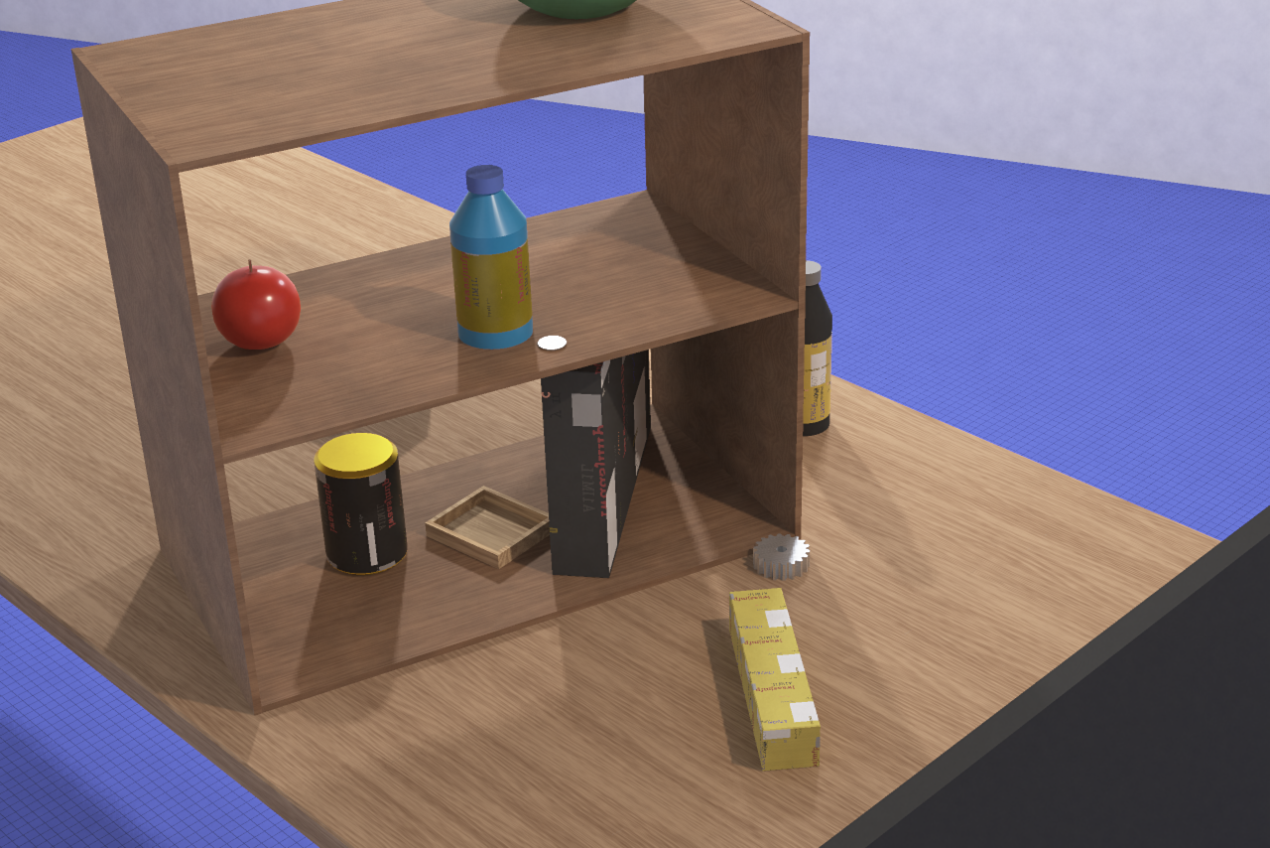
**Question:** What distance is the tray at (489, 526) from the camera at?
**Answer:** 1.83 m

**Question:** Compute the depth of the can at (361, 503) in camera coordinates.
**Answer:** 1.73 m

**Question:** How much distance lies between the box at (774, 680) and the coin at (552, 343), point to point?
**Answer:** 0.33 m

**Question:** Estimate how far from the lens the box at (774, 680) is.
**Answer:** 1.57 m

